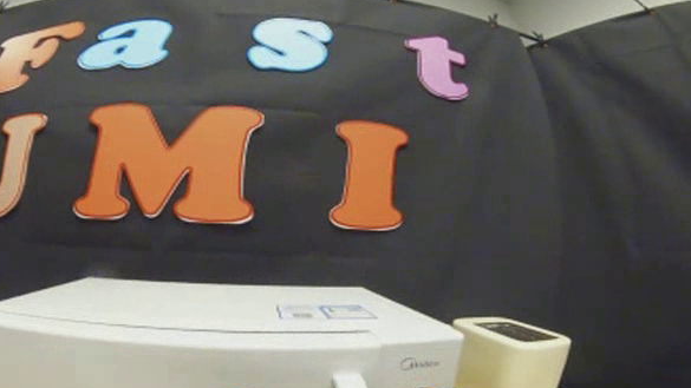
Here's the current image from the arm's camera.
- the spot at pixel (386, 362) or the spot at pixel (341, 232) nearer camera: The spot at pixel (386, 362).
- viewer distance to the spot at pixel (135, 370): 189 mm.
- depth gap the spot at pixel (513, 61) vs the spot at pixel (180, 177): 164 mm.
